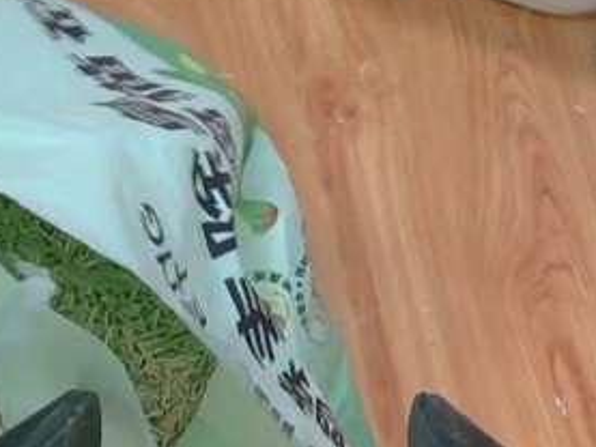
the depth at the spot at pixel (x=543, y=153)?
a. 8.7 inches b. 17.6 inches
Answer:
b
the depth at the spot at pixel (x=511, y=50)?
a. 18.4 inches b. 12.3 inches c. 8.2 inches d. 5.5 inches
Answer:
a
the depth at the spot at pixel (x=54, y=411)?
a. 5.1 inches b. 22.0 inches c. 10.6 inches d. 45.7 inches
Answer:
a
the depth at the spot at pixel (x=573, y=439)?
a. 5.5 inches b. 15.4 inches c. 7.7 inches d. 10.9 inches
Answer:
b
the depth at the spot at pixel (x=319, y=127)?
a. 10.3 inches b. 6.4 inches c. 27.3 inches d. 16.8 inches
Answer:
d
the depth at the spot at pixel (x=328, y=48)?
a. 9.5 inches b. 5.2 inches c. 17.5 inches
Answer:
c
